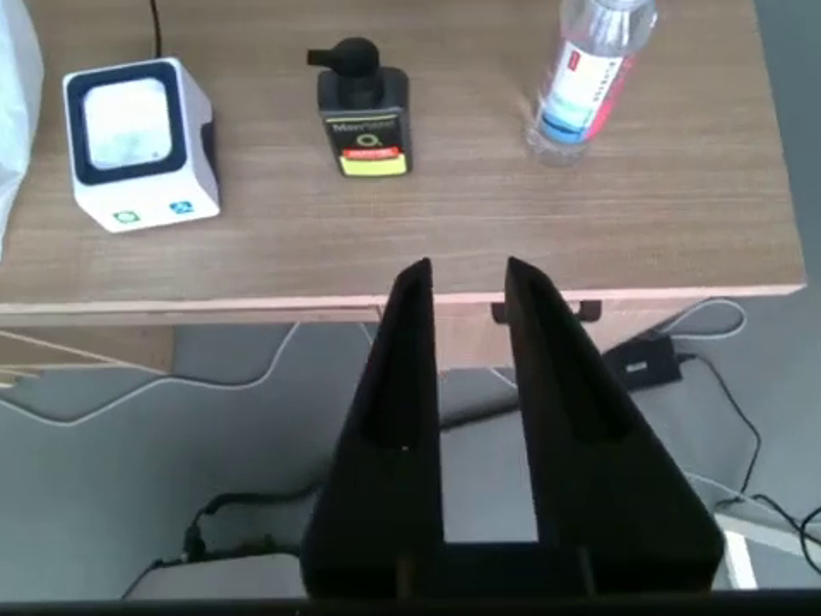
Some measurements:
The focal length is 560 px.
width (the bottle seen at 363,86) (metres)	0.06
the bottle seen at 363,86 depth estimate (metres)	0.38
